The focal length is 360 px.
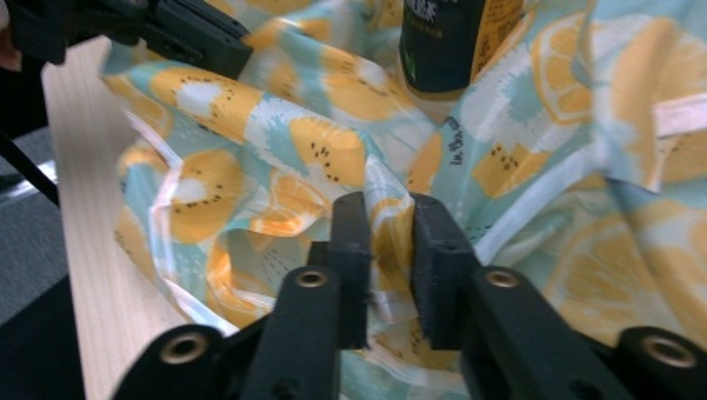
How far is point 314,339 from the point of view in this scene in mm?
54

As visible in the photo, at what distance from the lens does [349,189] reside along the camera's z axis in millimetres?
107

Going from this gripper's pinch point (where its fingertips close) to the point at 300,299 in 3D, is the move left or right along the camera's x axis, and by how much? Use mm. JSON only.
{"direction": "left", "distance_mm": 18}

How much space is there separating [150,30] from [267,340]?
14.9cm

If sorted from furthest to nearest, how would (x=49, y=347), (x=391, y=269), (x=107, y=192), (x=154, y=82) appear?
1. (x=49, y=347)
2. (x=107, y=192)
3. (x=154, y=82)
4. (x=391, y=269)

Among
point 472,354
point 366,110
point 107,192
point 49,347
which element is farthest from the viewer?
point 49,347

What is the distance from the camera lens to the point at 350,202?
0.097 m

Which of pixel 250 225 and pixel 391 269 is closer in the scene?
pixel 391 269

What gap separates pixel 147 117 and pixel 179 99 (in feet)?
0.060

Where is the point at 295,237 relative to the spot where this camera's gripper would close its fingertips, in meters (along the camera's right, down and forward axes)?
(-0.030, 0.008, 0.022)

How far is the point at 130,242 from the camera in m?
0.140

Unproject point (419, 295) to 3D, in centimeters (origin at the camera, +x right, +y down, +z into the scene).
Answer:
(1.5, 2.2, 8.4)

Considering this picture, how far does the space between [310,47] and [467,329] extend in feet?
0.449

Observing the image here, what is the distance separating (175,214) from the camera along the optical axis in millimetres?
134

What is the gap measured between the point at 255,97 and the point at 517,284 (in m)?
0.101

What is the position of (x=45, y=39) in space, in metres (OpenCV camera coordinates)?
(-0.108, -0.057, 0.127)

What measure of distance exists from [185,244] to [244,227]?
0.071ft

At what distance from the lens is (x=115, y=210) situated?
0.657 ft

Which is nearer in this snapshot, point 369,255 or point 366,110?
point 369,255

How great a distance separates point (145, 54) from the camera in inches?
6.32

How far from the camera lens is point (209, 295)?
115mm

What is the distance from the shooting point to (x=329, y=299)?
0.208 ft

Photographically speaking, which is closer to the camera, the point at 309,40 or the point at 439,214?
the point at 439,214

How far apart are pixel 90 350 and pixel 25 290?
1.047 meters

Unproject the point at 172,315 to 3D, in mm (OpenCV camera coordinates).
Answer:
(-82, 53, 164)

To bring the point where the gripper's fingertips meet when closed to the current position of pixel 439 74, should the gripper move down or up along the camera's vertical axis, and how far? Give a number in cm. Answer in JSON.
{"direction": "up", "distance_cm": 6.4}

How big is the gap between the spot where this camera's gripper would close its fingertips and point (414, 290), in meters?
0.029
